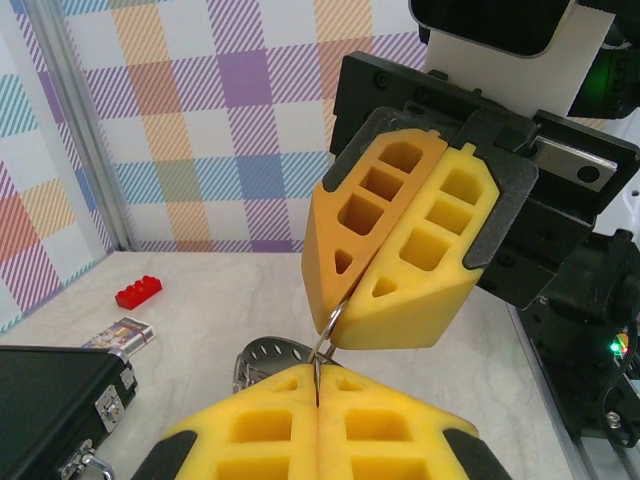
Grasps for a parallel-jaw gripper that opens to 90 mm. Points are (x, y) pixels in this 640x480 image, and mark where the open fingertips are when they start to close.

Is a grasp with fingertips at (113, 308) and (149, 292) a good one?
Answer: No

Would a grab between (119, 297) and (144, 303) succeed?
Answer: Yes

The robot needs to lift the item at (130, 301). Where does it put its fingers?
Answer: [[115, 310], [163, 281]]

